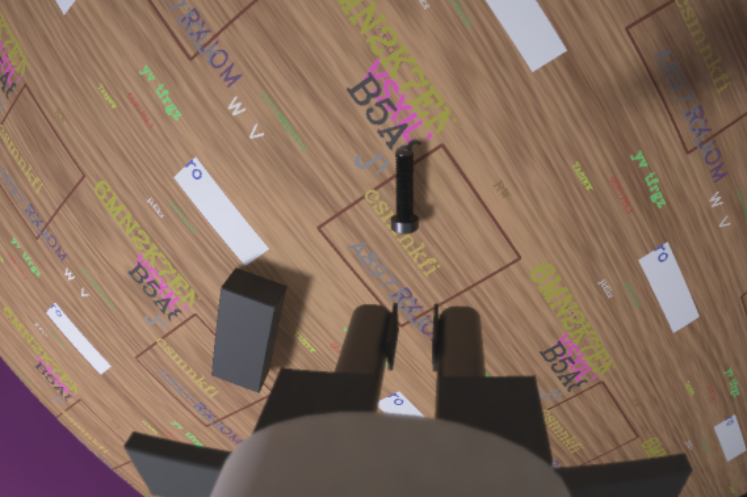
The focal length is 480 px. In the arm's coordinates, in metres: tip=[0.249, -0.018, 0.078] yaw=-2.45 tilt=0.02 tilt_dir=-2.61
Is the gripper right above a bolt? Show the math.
Bolt: at (405, 194)
Going straight down, the gripper lands at: (426, 191)
Error right in the image ~ -0.012 m
Error up in the image ~ 0.002 m
Image right, in the arm's axes = (cos(yaw), sin(yaw)) = (cos(-2.45), sin(-2.45)) = (-0.770, -0.638)
Image up, in the arm's axes = (-sin(yaw), cos(yaw)) = (0.638, -0.770)
Move = error right * image right + error up * image up = -0.012 * (-0.770, -0.638) + 0.002 * (0.638, -0.770) = (0.011, 0.006) m
Goal = tip + move = (0.249, -0.018) + (0.011, 0.006) = (0.260, -0.012) m
Distance to move = sqrt(0.011**2 + 0.006**2) = 0.013 m
Lined up (within 0.02 m)? 0.013 < 0.02, so yes
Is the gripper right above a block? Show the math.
Block: at (247, 328)
Going straight down, the gripper lands at: (426, 191)
Error right in the image ~ -0.110 m
Error up in the image ~ -0.080 m
Image right, in the arm's axes = (cos(yaw), sin(yaw)) = (cos(-2.45), sin(-2.45)) = (-0.770, -0.638)
Image up, in the arm's axes = (-sin(yaw), cos(yaw)) = (0.638, -0.770)
Move = error right * image right + error up * image up = -0.110 * (-0.770, -0.638) + (-0.080) * (0.638, -0.770) = (0.034, 0.132) m
Goal = tip + move = (0.249, -0.018) + (0.034, 0.132) = (0.283, 0.114) m
Distance to move = sqrt(0.034**2 + 0.132**2) = 0.136 m
Lined up (within 0.02 m)? 0.136 >= 0.02, so no
